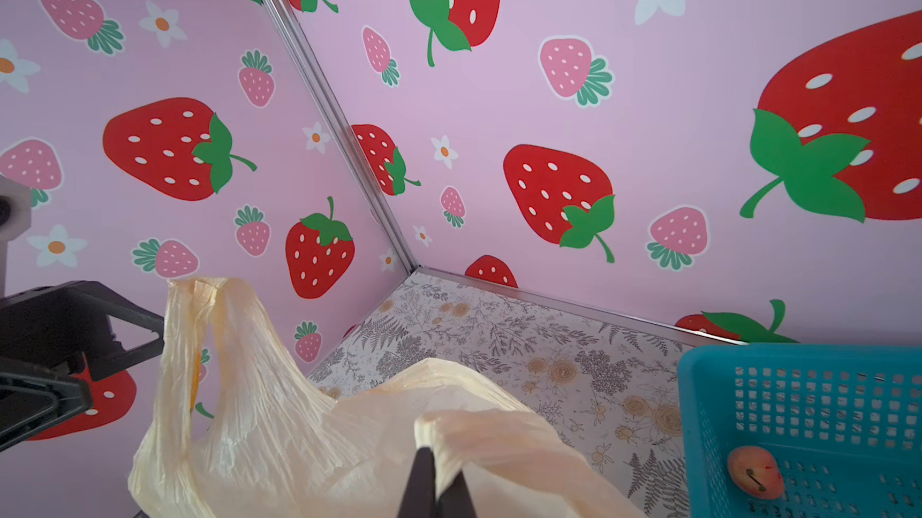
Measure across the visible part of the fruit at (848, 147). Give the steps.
Real span: about 15.5 cm
Opposite edges: (848, 33), (848, 217)
Span in the image = 217 - 33 = 184 px
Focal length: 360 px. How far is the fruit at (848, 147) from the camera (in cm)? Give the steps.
Depth = focal length * real span / span in the image = 360 * 15.5 / 184 = 30.3 cm
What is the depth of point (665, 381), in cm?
47.4
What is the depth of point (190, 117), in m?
0.656
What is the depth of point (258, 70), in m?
0.719
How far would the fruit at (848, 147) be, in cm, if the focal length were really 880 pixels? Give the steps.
Depth = focal length * real span / span in the image = 880 * 15.5 / 184 = 74.1 cm
